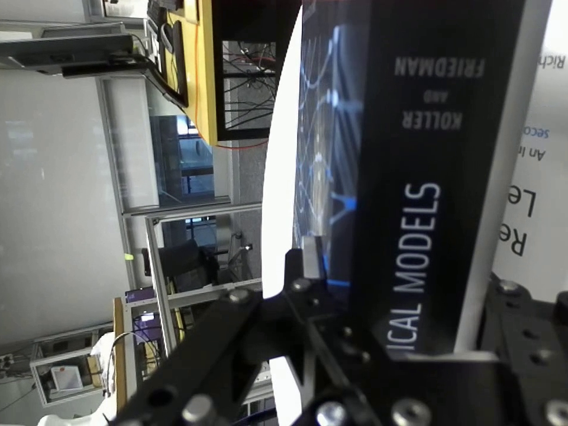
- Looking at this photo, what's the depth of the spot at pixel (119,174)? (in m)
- Around 3.74m
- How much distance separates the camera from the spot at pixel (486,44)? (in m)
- Around 0.09m
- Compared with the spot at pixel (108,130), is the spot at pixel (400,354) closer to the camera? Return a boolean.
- True
